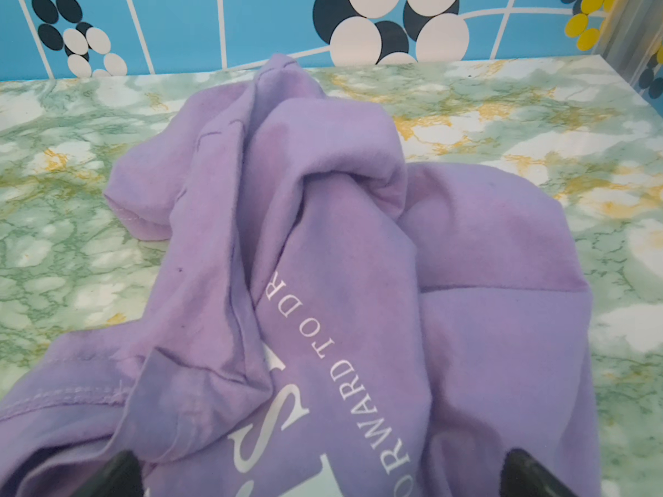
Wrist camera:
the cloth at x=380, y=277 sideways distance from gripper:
right: 1.0 inches
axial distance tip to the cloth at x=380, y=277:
2.5 inches
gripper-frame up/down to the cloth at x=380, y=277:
up: 0.6 inches
